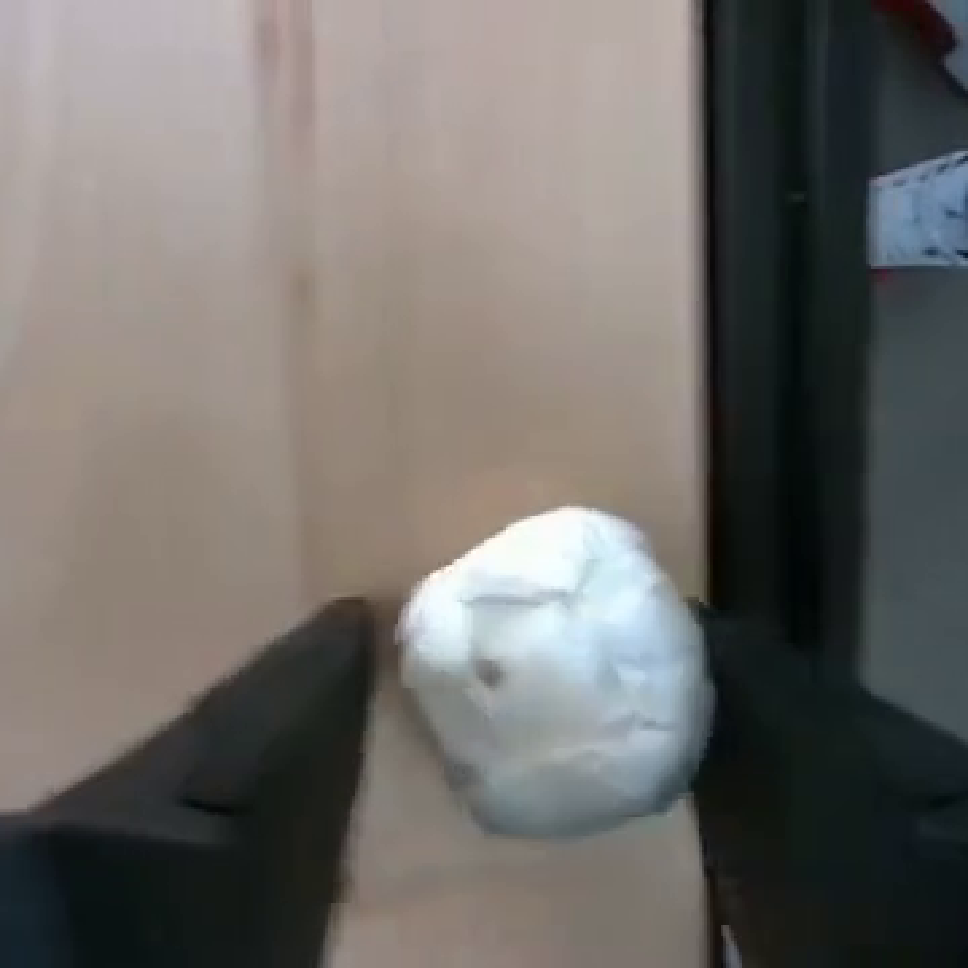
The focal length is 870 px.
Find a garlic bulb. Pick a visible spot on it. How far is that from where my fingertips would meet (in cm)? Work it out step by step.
Where the fingertips would meet: at (527, 643), depth: about 11.0 cm
Garlic bulb: at (555, 670), depth: about 8.8 cm
Ahead = object depth - fingertip depth = 8.8 - 11.0 = -2.2 cm
Right of the fingertips: about 0.1 cm
Down from the fingertips: about -0.1 cm
Total distance = sqrt(ahead^2 + right^2 + down^2) = sqrt((-2.2)^2 + 0.1^2 + (-0.1)^2) = 2.2 cm
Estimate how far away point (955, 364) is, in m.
0.877
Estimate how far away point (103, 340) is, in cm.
10.3
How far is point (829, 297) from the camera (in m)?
0.111
